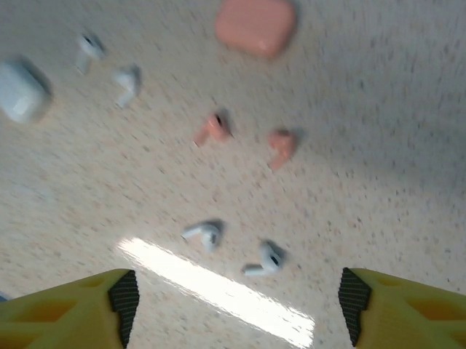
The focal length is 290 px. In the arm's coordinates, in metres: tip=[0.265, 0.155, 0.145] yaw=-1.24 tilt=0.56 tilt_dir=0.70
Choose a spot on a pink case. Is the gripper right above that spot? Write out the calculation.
Pink case: pixel (258, 27)
Going straight down, the gripper lands at: (276, 231)
Error right in the picture ≈ -0.007 m
Error up in the picture ≈ 0.152 m
Picture right, in the arm's axes = (cos(yaw), sin(yaw)) = (cos(-1.24), sin(-1.24)) = (0.325, -0.946)
Picture up, in the arm's axes = (-sin(yaw), cos(yaw)) = (0.946, 0.325)
Move = error right · picture right + error up · picture up = -0.007 · (0.325, -0.946) + 0.152 · (0.946, 0.325) = (0.142, 0.056) m
New position = tip + move = (0.265, 0.155) + (0.142, 0.056) = (0.407, 0.211) m
Distance to move = √(0.142² + 0.056²) = 0.153 m
Lined up (within 0.02 m)? 0.153 ≥ 0.02, so no
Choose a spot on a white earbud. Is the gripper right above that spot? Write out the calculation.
White earbud: pixel (127, 76)
Going straight down, the gripper lands at: (276, 231)
Error right in the picture ≈ -0.122 m
Error up in the picture ≈ 0.131 m
Picture right, in the arm's axes = (cos(yaw), sin(yaw)) = (cos(-1.24), sin(-1.24)) = (0.325, -0.946)
Picture up, in the arm's axes = (-sin(yaw), cos(yaw)) = (0.946, 0.325)
Move = error right · picture right + error up · picture up = -0.122 · (0.325, -0.946) + 0.131 · (0.946, 0.325) = (0.084, 0.158) m
New position = tip + move = (0.265, 0.155) + (0.084, 0.158) = (0.349, 0.313) m
Distance to move = √(0.084² + 0.158²) = 0.179 m
Lined up (within 0.02 m)? 0.179 ≥ 0.02, so no
